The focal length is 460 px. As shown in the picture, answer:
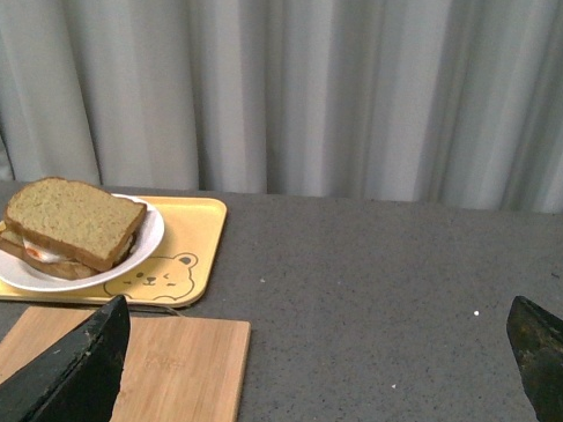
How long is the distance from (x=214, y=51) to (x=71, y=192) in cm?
27.2

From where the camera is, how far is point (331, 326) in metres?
0.48

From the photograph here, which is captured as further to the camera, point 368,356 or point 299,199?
point 299,199

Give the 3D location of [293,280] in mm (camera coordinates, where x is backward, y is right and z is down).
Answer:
(-548, 13, 82)

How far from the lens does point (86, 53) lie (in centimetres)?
64.6

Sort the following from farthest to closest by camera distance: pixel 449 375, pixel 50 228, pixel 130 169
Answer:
pixel 130 169 > pixel 50 228 > pixel 449 375

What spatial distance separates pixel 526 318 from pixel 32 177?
31.75 inches

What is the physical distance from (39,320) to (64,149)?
32.8 centimetres

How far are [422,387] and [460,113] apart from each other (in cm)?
42.2

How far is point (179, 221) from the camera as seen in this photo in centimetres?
65.4

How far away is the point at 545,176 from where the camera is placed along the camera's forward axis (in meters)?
0.69

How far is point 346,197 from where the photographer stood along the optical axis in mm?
762

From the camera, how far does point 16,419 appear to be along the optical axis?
0.06 meters

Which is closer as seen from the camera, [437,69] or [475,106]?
[437,69]

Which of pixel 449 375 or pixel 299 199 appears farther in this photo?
pixel 299 199

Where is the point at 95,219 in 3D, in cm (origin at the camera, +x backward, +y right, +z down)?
(-52.0, -21.3, 0.9)

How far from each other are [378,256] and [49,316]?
389 mm

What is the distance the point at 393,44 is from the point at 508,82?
161 mm

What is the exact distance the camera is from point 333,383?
1.389ft

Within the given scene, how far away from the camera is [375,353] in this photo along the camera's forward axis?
0.46m

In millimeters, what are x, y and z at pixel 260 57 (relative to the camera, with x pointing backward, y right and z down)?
(-645, -29, -217)

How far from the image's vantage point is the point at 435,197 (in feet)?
2.46

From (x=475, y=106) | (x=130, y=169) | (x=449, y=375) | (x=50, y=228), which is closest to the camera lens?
(x=449, y=375)
